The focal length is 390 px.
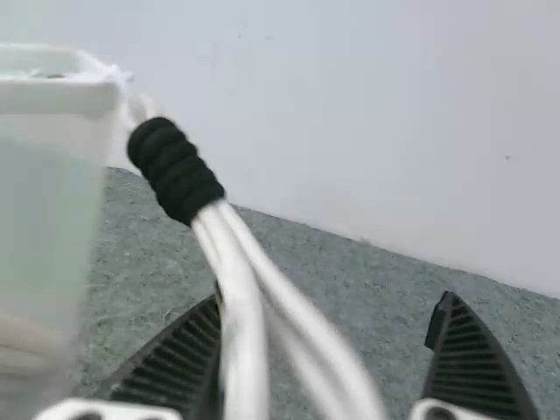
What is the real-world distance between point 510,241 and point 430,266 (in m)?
0.079

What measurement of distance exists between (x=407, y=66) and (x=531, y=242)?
8.19 inches

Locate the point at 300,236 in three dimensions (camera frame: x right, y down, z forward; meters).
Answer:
(0.014, 0.029, 0.432)

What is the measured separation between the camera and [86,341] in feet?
1.027

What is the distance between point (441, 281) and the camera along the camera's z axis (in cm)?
39.5

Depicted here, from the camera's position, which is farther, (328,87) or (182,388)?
(328,87)

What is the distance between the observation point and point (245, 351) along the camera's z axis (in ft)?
0.323

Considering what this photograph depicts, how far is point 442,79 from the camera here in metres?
0.334

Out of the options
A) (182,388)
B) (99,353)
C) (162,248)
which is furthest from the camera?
(162,248)

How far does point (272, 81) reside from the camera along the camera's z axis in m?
0.386

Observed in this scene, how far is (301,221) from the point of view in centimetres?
45.6

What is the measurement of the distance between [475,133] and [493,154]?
26mm

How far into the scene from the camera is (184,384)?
0.089 m

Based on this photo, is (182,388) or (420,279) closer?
(182,388)

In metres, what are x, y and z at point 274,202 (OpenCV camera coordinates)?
(-0.016, -0.009, 0.472)

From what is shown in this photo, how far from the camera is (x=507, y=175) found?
14.12 inches
